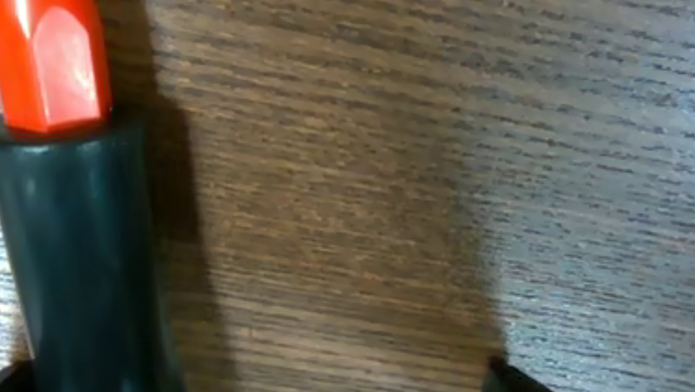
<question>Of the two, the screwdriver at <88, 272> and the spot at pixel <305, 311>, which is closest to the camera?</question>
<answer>The screwdriver at <88, 272></answer>
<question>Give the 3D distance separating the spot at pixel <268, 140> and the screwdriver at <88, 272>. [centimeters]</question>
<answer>2.8 cm</answer>
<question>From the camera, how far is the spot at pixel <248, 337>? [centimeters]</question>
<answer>9.2 cm</answer>
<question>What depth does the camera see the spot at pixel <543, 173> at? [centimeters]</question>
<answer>8.6 cm</answer>
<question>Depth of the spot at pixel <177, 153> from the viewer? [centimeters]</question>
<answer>7.8 cm</answer>
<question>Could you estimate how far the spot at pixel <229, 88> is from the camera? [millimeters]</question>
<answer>75 mm</answer>
